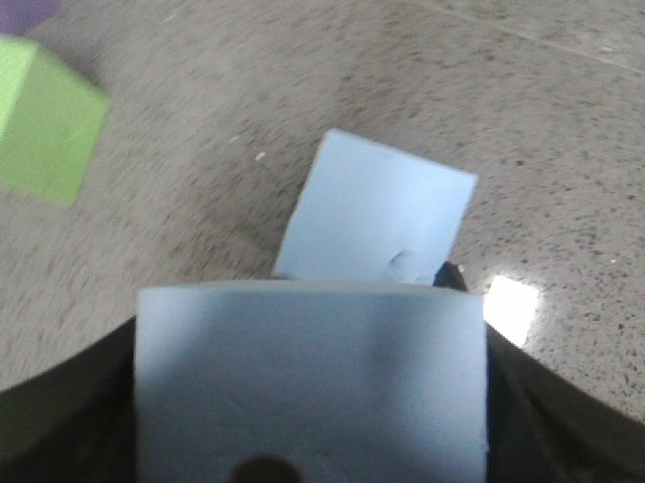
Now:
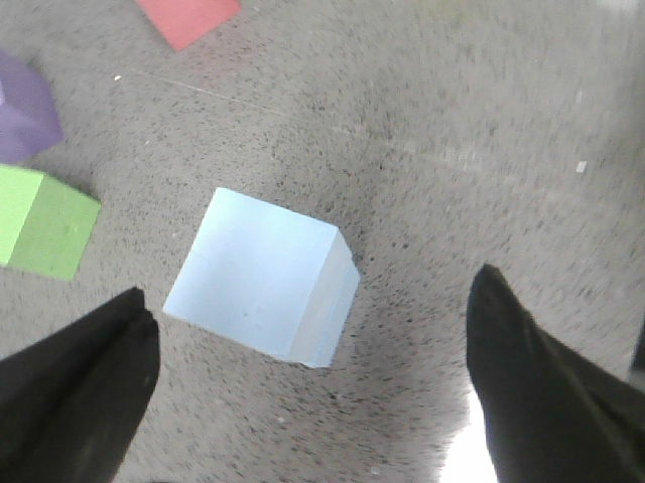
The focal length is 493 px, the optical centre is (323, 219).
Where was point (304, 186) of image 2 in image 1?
[381, 82]
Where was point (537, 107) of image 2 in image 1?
out of view
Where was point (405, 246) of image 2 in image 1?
[520, 163]
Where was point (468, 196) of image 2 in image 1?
[607, 98]
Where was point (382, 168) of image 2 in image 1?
[492, 59]
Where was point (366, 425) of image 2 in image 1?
hidden
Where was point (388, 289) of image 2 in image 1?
[495, 219]
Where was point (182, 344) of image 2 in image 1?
hidden
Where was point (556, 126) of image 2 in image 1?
out of view
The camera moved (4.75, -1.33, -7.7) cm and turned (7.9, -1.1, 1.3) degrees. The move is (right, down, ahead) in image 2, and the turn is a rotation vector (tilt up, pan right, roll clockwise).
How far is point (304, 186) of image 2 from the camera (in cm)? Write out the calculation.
Match in image 1: (381, 82)
Lens distortion: small
Corrected for the turn = (381, 82) rotated by (-7.9, 1.1, -1.3) degrees = (387, 151)
Shift in x = 387 - 304 = 83 px
Pixels from centre = 387 - 323 = 64 px
Depth = (focal length × move right - pixels from centre × move ahead) / shift = (493 × 4.75 - 64 × (-7.7)) / 83 = (2341.75 - (-492.8)) / 83 = 2834.55 / 83 = 34.2 cm
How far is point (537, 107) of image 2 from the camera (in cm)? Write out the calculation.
Match in image 1: out of view, so can't triangulate
Depth by eye ≈ 33.1 cm
